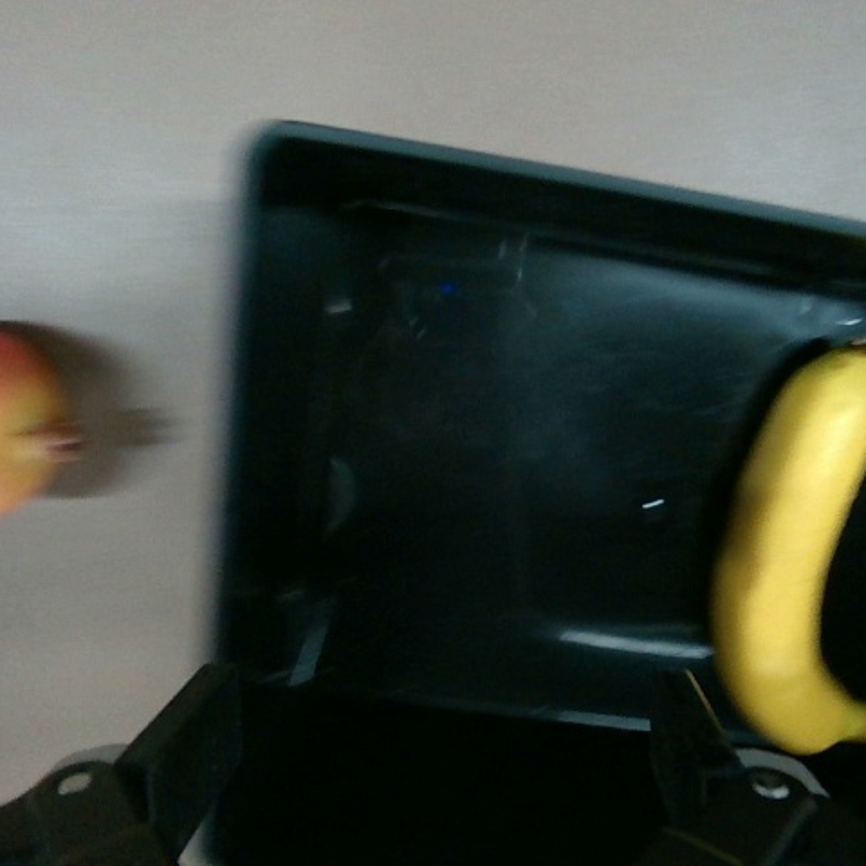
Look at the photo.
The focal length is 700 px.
Operator: Would you need to add to the banana's x-coordinate to reach the centre's x?
Robot: No.
Operator: Suppose the robot wants the banana dead centre in its view. Should it rotate the camera right or left?
Robot: Right.
